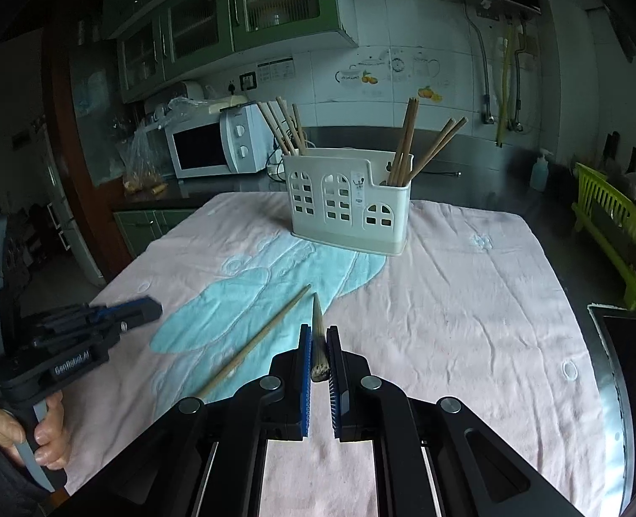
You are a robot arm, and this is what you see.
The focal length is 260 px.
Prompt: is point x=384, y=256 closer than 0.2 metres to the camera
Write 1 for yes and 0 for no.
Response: 0

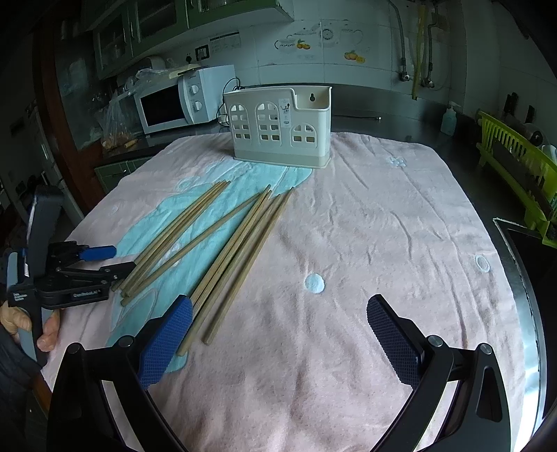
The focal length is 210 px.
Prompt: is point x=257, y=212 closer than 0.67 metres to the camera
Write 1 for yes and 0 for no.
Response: 1

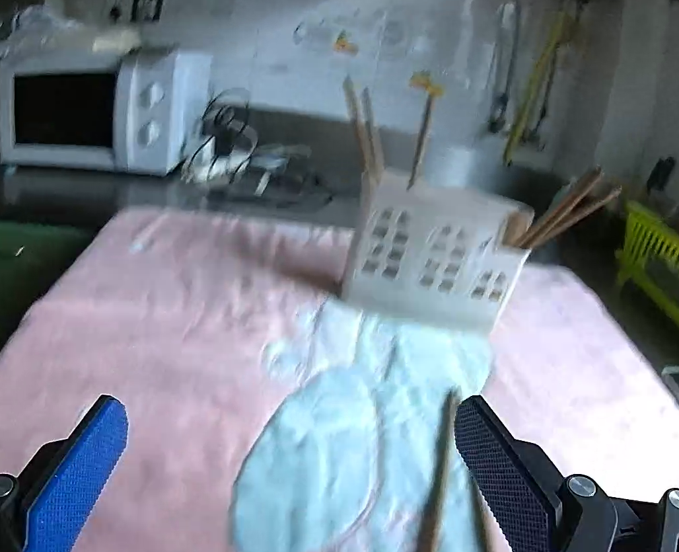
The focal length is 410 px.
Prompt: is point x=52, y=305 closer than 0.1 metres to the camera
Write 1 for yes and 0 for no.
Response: 0

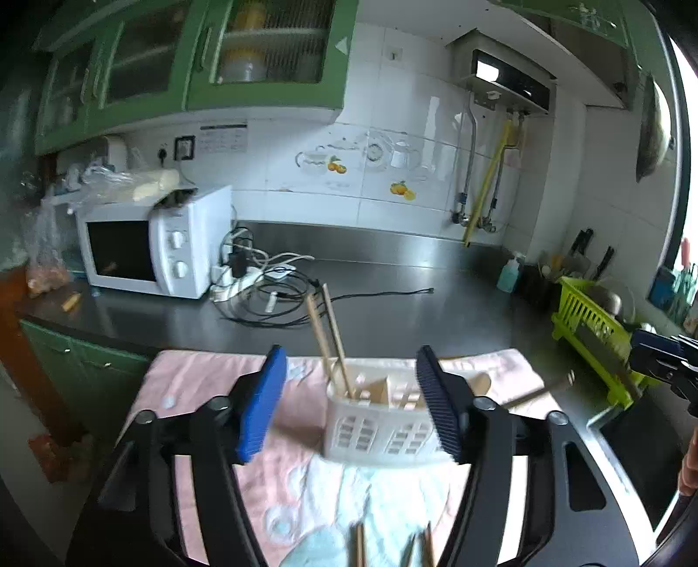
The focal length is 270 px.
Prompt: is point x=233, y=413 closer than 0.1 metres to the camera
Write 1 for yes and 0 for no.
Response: 1

